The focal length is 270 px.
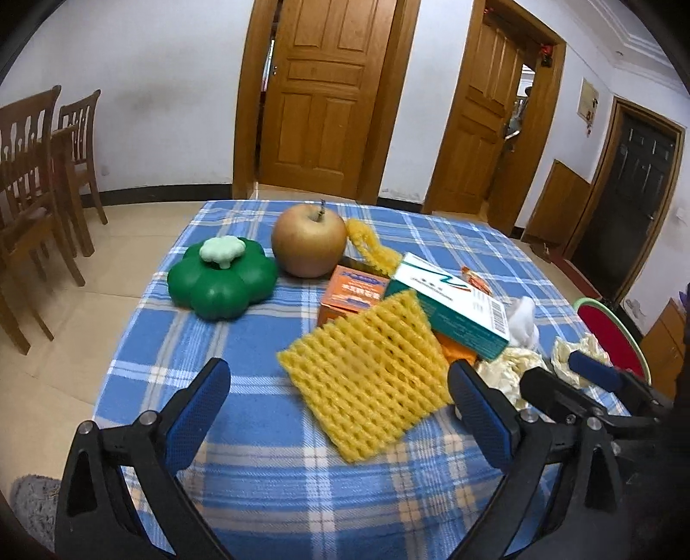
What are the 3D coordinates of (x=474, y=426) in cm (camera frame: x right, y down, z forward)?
(4.9, 5.2, 7.8)

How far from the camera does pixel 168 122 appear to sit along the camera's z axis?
45.83 inches

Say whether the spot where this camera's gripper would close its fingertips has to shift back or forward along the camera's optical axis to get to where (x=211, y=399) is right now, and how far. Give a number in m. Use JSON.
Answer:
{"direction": "back", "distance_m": 0.044}

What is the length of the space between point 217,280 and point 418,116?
5.535ft

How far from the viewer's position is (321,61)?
1.30m

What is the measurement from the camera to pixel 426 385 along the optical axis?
0.444 ft

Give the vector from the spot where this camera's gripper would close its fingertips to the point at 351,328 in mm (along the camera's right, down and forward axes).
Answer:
(5, -12, 10)

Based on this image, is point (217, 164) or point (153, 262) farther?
point (217, 164)

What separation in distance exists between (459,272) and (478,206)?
93.62 inches

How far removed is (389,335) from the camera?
0.14 m

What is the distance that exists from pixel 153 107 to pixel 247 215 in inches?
65.20

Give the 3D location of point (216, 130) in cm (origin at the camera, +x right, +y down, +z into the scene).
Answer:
(-76.3, -93.9, 128.1)

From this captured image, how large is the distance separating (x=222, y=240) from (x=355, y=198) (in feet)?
5.97

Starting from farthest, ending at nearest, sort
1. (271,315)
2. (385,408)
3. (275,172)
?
(275,172) > (271,315) > (385,408)

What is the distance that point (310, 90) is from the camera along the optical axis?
144.3 cm

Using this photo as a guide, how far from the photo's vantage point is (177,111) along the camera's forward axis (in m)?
1.13

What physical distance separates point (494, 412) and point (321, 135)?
1926 millimetres

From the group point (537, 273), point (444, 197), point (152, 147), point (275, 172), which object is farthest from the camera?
point (444, 197)

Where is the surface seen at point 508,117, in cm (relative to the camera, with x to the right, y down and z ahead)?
(149.2, -150.1, 167.0)

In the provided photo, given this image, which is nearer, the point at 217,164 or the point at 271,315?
the point at 271,315

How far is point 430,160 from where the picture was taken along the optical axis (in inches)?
61.92

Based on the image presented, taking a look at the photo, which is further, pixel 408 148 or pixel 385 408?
pixel 408 148

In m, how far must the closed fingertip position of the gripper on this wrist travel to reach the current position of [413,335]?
0.04

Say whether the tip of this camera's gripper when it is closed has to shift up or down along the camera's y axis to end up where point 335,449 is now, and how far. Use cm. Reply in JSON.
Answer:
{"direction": "down", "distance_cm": 5.5}

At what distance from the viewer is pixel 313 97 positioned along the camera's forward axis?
1475 millimetres

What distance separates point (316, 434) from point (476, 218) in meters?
2.53

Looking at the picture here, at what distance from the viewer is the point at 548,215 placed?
1.88 m
